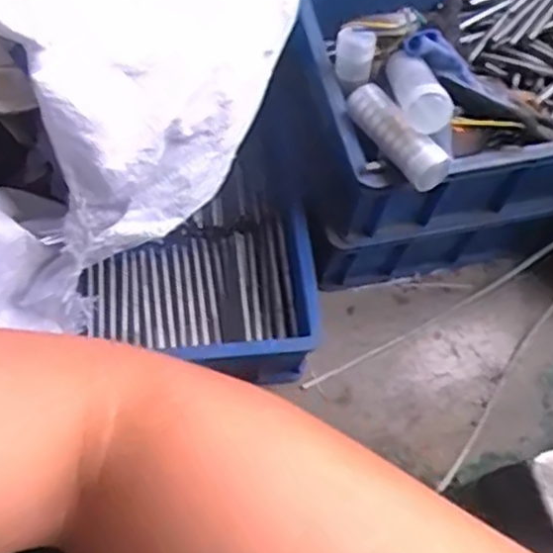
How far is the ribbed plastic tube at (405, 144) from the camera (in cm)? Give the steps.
Edge pixels: (350, 91), (441, 182)
Actual span ≈ 12.7 cm
Span in pixels = √((441 - 350)² + (182 - 91)²) = 129 px
Focal length ≈ 690 px
Depth = focal length × actual span / span in pixels = 690 × 12.7 / 129 = 67.9 cm
